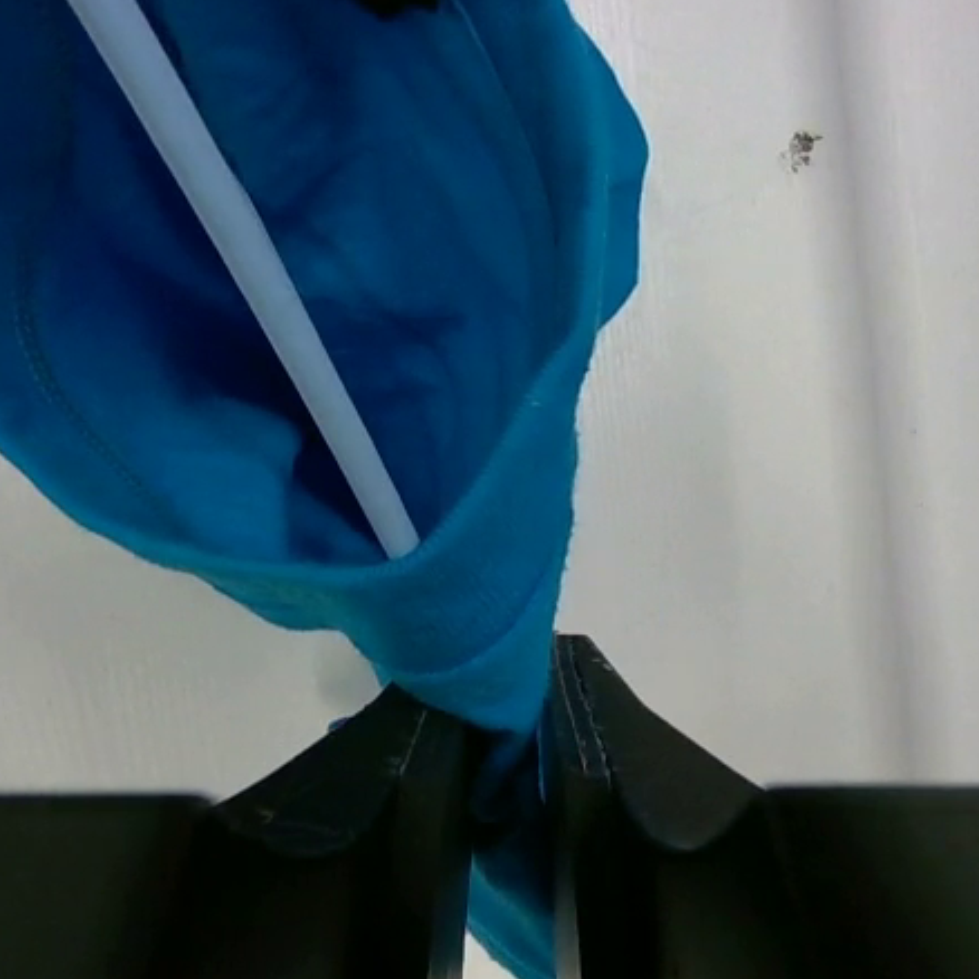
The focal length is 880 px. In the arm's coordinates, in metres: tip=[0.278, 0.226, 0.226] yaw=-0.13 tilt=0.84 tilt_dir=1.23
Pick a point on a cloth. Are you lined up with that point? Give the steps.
Cloth: pixel (48, 262)
Going straight down, the gripper lands at: (393, 559)
Gap right in the picture: about -0.074 m
Gap up in the picture: about 0.064 m
Picture right, in the arm's axes = (cos(yaw), sin(yaw)) = (cos(-0.13), sin(-0.13)) = (0.992, -0.130)
Picture up, in the arm's axes = (-sin(yaw), cos(yaw)) = (0.130, 0.992)
Move = gap right * picture right + gap up * picture up = -0.074 * (0.992, -0.130) + 0.064 * (0.130, 0.992) = (-0.065, 0.073) m
New position = tip + move = (0.278, 0.226) + (-0.065, 0.073) = (0.213, 0.299) m
Length of the move = sqrt((-0.065)^2 + 0.073^2) = 0.098 m
Lined up (within 0.02 m)? 0.098 >= 0.02, so no
